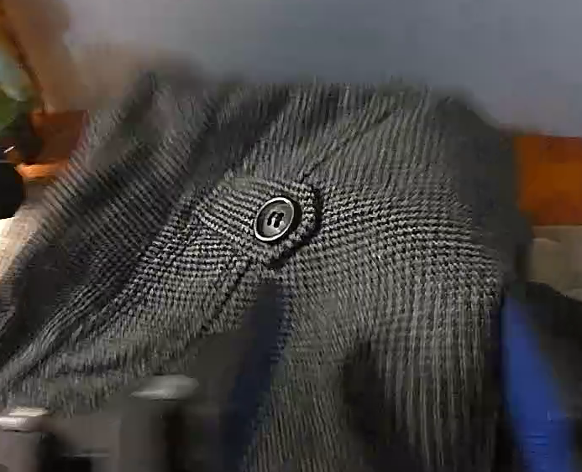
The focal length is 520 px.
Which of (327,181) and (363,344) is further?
(327,181)

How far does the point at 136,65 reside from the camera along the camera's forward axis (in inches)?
13.35

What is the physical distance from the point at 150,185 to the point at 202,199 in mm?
26

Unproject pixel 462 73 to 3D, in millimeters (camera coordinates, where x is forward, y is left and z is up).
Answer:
(297, -105, 100)

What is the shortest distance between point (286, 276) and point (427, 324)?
0.052 m

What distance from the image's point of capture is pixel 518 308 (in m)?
0.105

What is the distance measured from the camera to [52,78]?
0.363 m

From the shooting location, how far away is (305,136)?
204 mm

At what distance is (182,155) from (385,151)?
0.290 ft

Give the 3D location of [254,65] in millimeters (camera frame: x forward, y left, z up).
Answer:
(321, 26, 108)

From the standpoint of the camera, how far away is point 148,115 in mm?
224

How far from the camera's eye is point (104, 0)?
29.7 cm

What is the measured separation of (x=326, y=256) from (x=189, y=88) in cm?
11.5

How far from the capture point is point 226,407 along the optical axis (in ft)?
0.281

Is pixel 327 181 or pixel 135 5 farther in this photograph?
pixel 135 5

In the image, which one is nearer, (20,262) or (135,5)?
(20,262)

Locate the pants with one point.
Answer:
(295, 287)

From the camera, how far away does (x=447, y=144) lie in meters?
0.175
